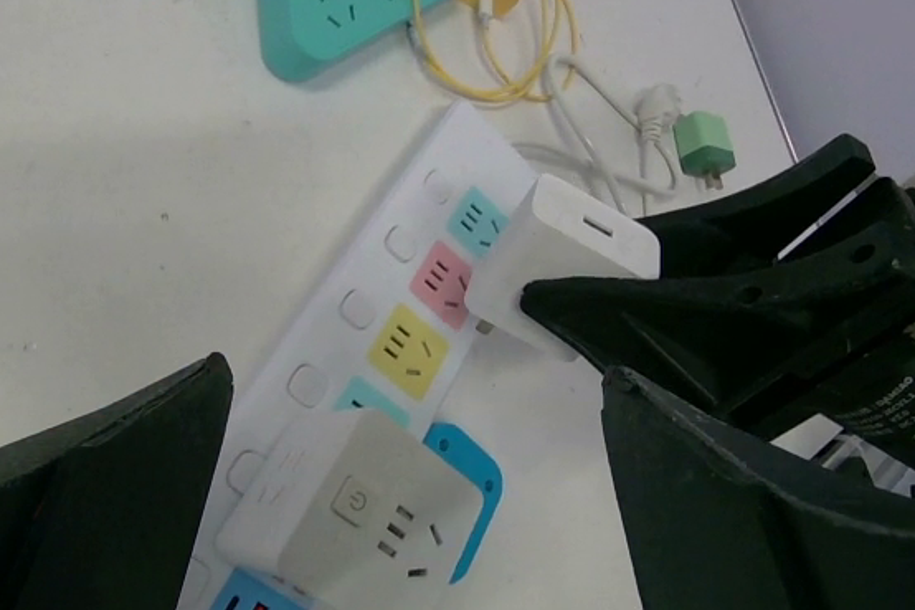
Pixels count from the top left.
To bring the camera into contact with one of the white power strip seen at (382, 338) or the white cube adapter seen at (352, 511), which needs more travel?

The white power strip.

Would it be accurate to say the white power strip seen at (382, 338) is farther from the camera than the white cube adapter seen at (352, 511)?

Yes.

